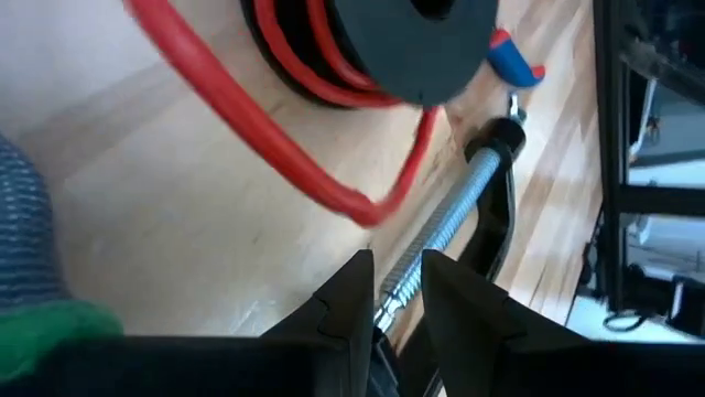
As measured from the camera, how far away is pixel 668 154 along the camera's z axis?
1.282 meters

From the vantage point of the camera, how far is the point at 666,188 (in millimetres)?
444

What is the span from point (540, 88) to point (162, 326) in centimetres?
26.2

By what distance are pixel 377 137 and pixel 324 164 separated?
0.086 ft

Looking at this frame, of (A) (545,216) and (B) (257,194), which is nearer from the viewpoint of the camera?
(B) (257,194)

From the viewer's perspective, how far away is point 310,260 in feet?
0.359

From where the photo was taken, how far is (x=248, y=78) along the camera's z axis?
8.7cm

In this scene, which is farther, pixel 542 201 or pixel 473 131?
pixel 542 201

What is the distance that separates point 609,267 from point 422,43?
63.6cm

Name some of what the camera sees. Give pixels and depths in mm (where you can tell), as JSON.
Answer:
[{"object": "red cord", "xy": [275, 143]}, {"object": "C-clamp", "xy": [441, 221], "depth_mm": 139}, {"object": "black spool", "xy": [424, 44], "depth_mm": 79}]

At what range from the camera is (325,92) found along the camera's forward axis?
0.303 feet

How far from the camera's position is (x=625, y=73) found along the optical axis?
385 millimetres

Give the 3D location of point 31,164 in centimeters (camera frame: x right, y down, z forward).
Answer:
(-5.4, -0.6, 5.9)

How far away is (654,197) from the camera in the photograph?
454 millimetres

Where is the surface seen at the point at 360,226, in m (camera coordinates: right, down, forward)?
(0.002, 0.008, 0.124)

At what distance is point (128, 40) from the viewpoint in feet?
0.223

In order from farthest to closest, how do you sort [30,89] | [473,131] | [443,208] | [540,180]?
[540,180] > [473,131] > [443,208] > [30,89]
